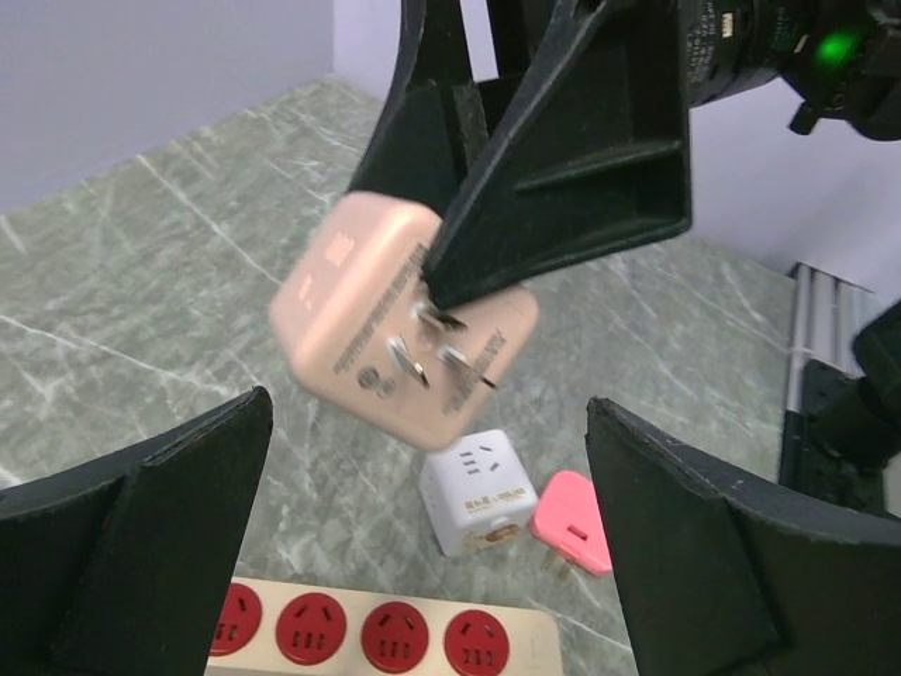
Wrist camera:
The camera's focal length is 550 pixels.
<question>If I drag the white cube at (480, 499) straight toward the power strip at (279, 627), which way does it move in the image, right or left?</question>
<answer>left</answer>
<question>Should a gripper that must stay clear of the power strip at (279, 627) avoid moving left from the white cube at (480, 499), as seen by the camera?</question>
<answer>yes</answer>
